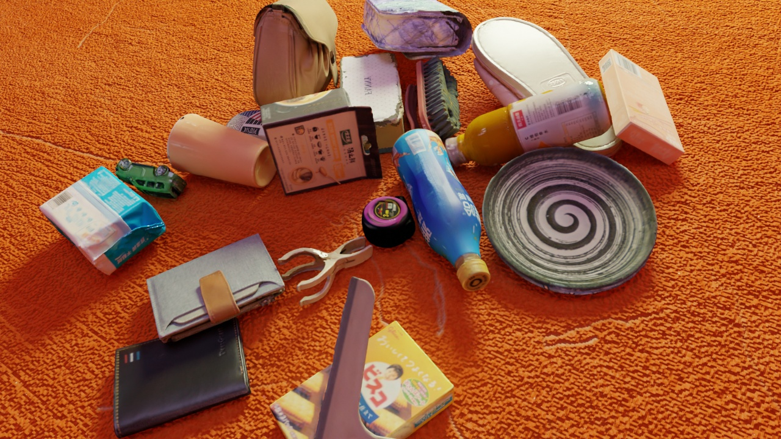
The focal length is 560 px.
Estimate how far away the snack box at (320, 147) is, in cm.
67.6
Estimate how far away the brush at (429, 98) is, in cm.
75.0
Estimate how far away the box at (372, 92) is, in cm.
77.8
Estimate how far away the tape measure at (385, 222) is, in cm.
62.7
